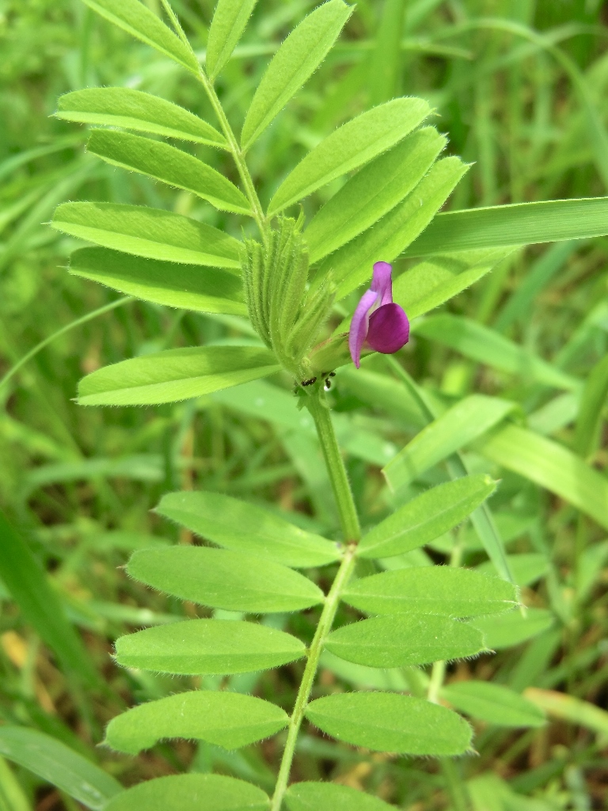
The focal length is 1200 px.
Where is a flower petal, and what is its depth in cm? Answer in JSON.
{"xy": [361, 325], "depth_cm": 13.2}
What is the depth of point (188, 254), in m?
0.15
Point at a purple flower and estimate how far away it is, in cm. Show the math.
Location: (378, 317)
Endpoints: (358, 368), (386, 262)
Size in the image = √((386 − 358)² + (368 − 262)²) = 110 px
True size ≈ 1.2 cm
Depth = focal length × true size / size in the image = 1200 × 1.2 / 110 = 13.1 cm
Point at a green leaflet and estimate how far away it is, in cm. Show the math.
Location: (175, 375)
Endpoints: (77, 392), (274, 358)
Size in the image = √((274 − 77)² + (392 − 358)²) = 200 px
True size ≈ 2.5 cm
Depth = focal length × true size / size in the image = 1200 × 2.5 / 200 = 15.0 cm
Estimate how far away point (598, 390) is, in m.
0.19
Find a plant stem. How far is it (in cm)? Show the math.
Location: (334, 467)
Endpoints: (314, 393), (355, 542)
Size in the image = √((355 − 314)² + (542 − 393)²) = 155 px
True size ≈ 2.0 cm
Depth = focal length × true size / size in the image = 1200 × 2.0 / 155 = 15.5 cm
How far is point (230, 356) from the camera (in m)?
0.15
